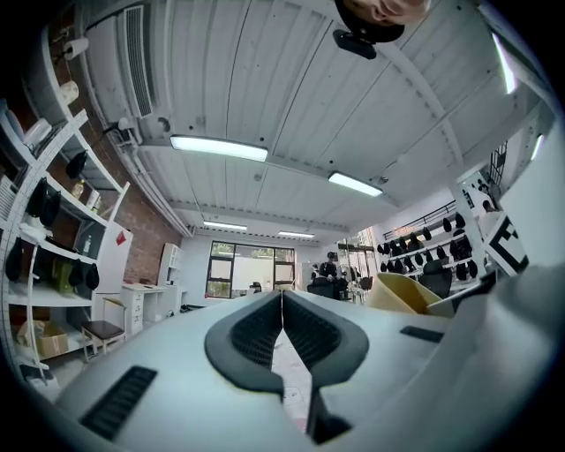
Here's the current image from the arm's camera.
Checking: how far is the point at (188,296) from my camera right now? 368 centimetres
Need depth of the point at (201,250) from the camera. 446 centimetres
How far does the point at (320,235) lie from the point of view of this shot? 485 centimetres
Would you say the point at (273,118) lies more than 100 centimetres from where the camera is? yep
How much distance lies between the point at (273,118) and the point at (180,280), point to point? 523 centimetres
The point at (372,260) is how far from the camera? 625 centimetres
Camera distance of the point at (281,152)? 187 centimetres
